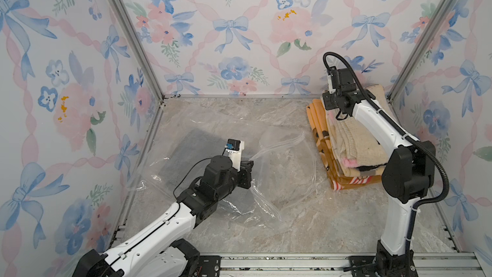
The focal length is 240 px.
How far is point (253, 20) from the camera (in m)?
0.971
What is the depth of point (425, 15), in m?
0.951
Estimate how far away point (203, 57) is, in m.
1.101
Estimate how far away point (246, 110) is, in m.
1.182
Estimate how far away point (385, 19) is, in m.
0.966
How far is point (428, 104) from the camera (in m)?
1.015
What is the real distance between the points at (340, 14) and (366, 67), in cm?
31.5
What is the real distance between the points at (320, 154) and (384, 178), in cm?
42.3
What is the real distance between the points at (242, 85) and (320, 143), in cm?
48.2
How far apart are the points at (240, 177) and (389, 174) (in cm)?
39.1
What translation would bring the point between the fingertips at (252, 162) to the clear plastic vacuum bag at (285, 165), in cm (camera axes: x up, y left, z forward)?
-4.0, -12.6, 18.2
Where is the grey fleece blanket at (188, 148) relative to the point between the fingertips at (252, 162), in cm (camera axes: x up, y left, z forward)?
2.8, 26.8, 17.6
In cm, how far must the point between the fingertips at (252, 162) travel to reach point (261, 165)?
6.8
